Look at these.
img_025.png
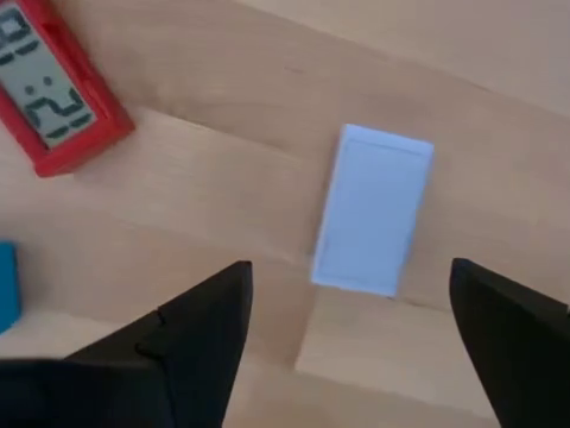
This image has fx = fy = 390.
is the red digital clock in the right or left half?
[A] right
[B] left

[B] left

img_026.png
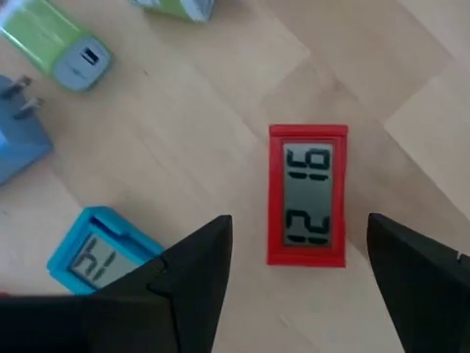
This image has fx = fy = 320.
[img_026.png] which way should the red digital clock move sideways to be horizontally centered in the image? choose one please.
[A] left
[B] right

[A] left

